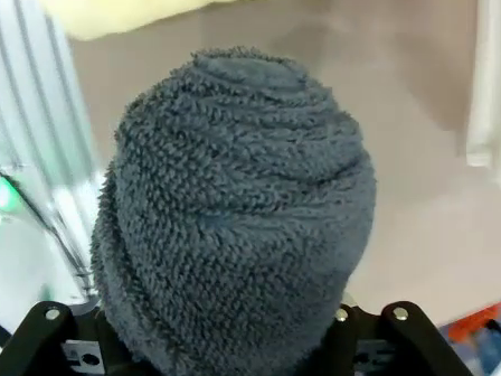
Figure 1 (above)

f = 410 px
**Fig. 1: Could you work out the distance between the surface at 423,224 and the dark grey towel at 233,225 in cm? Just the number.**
36.6

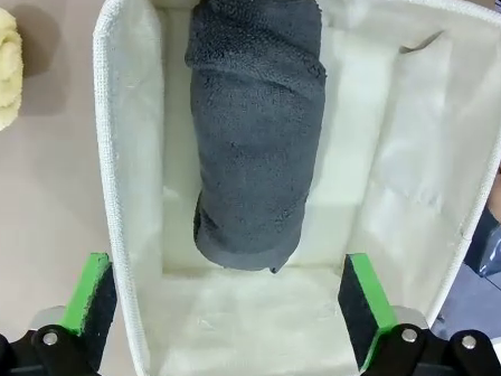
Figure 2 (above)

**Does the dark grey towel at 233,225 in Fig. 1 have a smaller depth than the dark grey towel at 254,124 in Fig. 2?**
yep

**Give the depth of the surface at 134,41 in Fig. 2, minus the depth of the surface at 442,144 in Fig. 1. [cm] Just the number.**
-14.1

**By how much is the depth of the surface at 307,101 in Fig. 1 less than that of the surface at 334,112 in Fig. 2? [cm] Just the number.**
22.4

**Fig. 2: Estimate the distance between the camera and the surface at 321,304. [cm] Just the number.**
35.5

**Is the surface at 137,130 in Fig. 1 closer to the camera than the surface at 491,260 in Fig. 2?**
yep

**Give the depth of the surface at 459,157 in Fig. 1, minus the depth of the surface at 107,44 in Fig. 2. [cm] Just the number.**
19.7

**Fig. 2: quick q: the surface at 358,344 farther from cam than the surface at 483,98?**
nope

